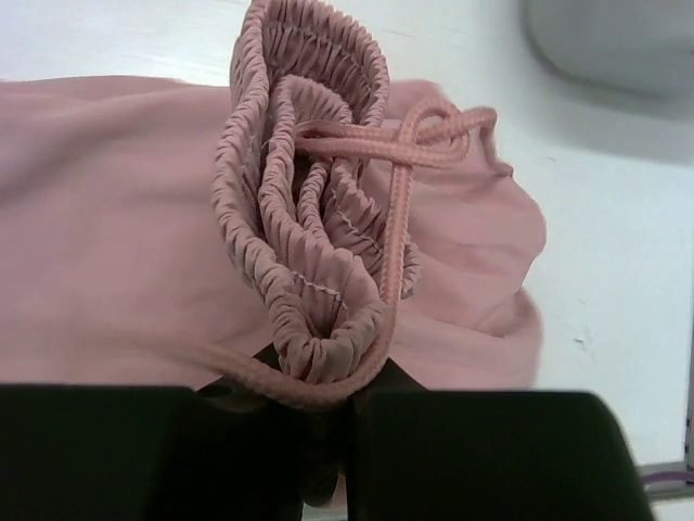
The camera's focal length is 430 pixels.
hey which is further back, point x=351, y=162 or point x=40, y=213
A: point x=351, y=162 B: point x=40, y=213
B
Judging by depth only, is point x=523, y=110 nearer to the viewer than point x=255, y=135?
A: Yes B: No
B
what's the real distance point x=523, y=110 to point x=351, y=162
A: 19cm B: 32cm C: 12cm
B
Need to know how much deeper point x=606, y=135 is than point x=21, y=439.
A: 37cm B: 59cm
A
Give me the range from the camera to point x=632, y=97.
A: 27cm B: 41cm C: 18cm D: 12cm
B
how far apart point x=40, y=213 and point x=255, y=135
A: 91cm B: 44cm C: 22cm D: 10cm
C
